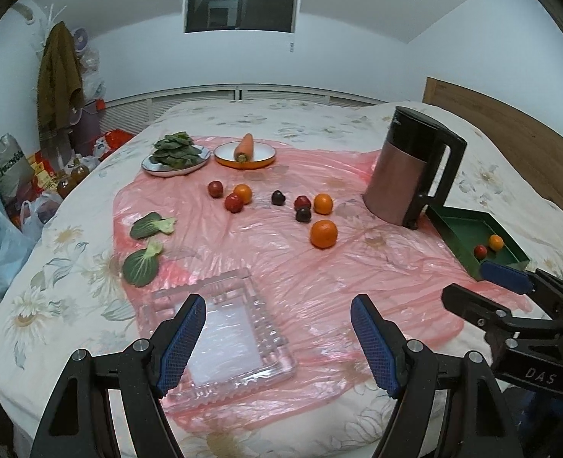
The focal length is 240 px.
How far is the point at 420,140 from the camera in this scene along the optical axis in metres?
0.362

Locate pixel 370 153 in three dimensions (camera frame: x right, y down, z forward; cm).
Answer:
(26.2, -22.4, 63.2)

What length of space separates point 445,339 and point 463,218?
0.447 m

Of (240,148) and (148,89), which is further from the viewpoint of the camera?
(148,89)

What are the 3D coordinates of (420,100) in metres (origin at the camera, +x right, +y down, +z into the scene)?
(1.473, -1.358, 1.885)

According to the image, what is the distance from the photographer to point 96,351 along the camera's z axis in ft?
0.610

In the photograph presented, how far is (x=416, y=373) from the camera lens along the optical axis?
0.189ft

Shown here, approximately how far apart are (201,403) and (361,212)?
436 millimetres

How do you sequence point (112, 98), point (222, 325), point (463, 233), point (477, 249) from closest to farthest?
point (222, 325)
point (477, 249)
point (463, 233)
point (112, 98)

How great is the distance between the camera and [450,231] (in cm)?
40.5

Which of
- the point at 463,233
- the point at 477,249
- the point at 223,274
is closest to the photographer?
the point at 223,274

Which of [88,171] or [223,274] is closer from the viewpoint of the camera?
[223,274]

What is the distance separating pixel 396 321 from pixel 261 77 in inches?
81.93

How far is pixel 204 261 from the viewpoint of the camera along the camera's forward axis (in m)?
0.323

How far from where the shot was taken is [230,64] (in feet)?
5.270

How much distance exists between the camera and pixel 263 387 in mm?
193

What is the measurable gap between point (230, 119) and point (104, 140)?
133.7 cm

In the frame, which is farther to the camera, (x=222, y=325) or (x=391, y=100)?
(x=391, y=100)

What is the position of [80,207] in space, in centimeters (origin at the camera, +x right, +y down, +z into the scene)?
(-47.4, -5.6, 40.2)

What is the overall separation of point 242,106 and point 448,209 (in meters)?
1.175

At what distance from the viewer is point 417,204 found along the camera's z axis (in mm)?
431

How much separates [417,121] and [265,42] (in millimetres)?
1847

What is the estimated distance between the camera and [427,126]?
34.0 centimetres
